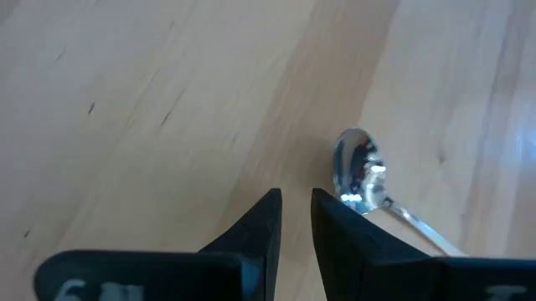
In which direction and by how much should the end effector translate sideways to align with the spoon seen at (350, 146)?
Just about 1.0 inches right.
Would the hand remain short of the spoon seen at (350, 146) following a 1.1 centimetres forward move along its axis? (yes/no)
Yes.
